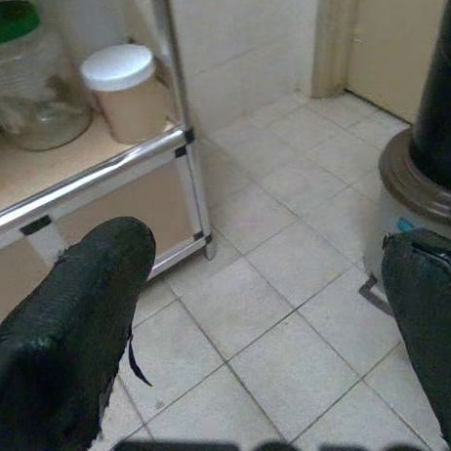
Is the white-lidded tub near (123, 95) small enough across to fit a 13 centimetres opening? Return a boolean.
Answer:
True
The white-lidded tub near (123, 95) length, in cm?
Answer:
I'd guess 15.6 centimetres.
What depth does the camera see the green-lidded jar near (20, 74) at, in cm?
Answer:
The depth is 59.2 centimetres.
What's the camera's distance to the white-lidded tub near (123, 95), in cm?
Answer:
Approximately 60.8 centimetres.
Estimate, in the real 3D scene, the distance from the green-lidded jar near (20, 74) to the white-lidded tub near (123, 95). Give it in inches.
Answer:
Approximately 6.1 inches.
